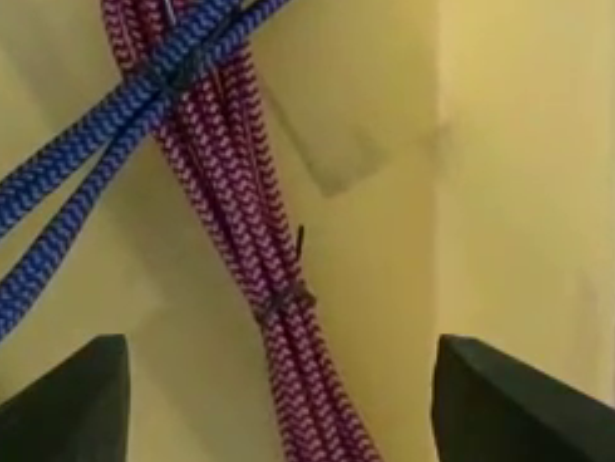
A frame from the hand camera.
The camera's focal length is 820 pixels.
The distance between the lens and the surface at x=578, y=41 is 8in.
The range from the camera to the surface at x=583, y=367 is 8in.
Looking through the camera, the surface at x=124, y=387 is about 4in away.
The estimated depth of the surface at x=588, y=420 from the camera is 3in.
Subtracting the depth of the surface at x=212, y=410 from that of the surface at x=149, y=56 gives -1in.
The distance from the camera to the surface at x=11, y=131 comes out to 7in.
